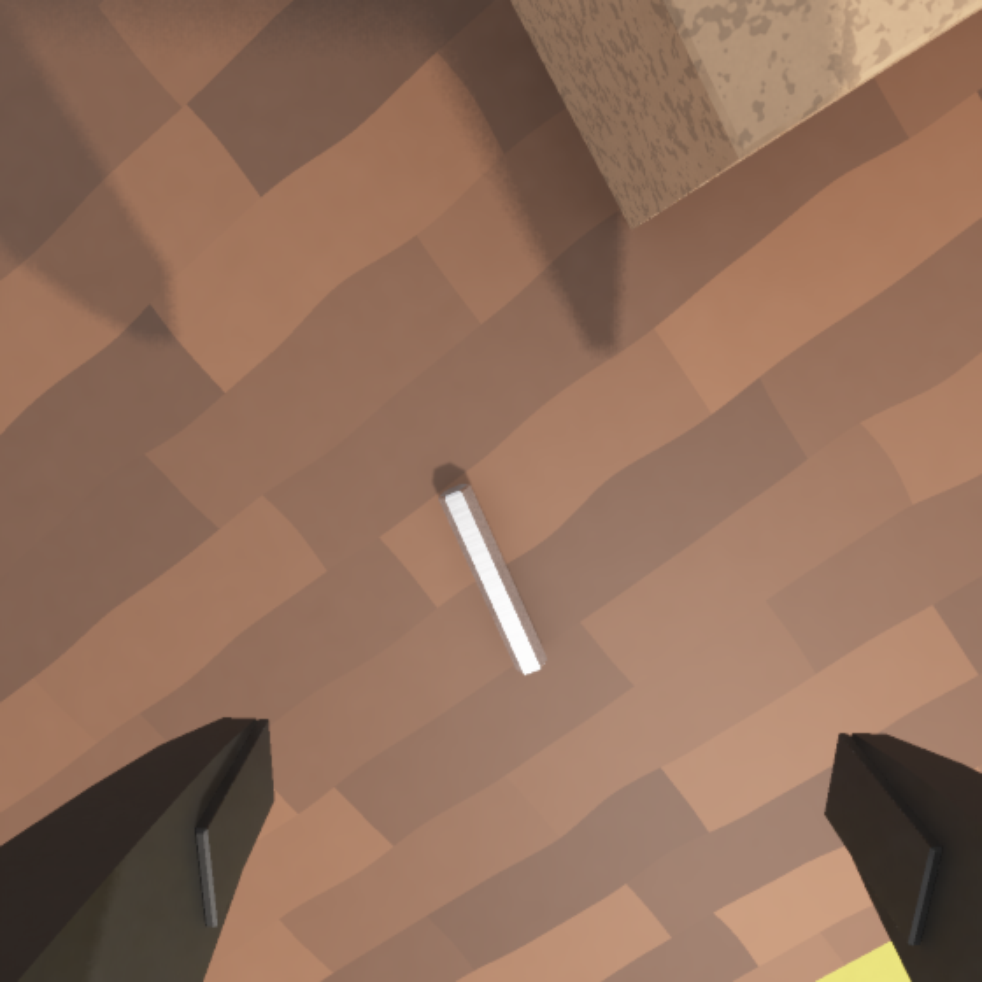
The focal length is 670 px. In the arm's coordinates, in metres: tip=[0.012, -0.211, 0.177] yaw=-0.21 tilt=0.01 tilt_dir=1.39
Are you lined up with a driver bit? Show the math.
Driver bit: at (493, 577)
Going straight down, the gripper lands at: (527, 571)
Error right in the picture ≈ -0.009 m
Error up in the picture ≈ 0.001 m
Picture right, in the arm's axes = (cos(yaw), sin(yaw)) = (cos(-0.21), sin(-0.21)) = (0.978, -0.208)
Picture up, in the arm's axes = (-sin(yaw), cos(yaw)) = (0.208, 0.978)
Move = error right * picture right + error up * picture up = -0.009 * (0.978, -0.208) + 0.001 * (0.208, 0.978) = (-0.009, 0.003) m
Goal = tip + move = (0.012, -0.211) + (-0.009, 0.003) = (0.003, -0.208) m
Length of the move = sqrt((-0.009)^2 + 0.003^2) = 0.009 m
Lined up (within 0.02 m)? 0.009 < 0.02, so yes
